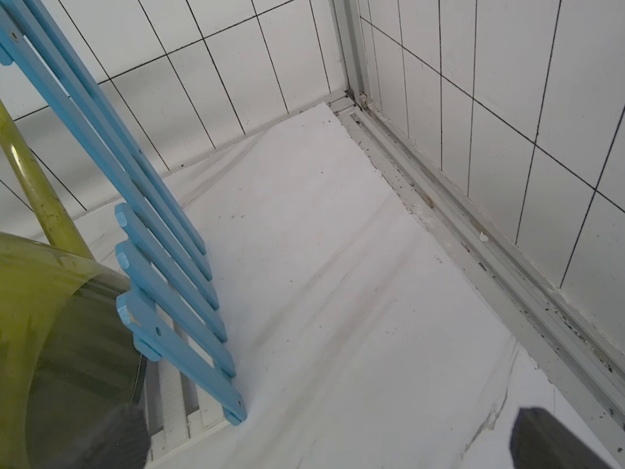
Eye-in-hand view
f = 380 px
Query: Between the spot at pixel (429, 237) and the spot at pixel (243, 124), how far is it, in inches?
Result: 14.1
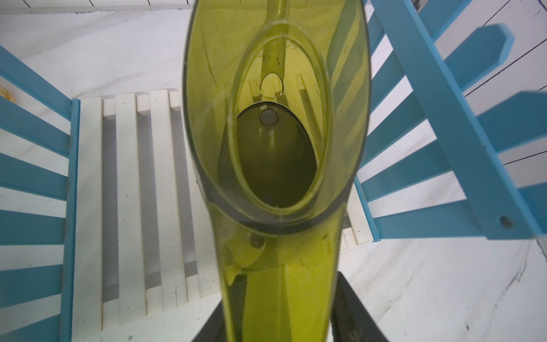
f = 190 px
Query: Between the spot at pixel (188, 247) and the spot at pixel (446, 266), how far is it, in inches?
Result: 11.0
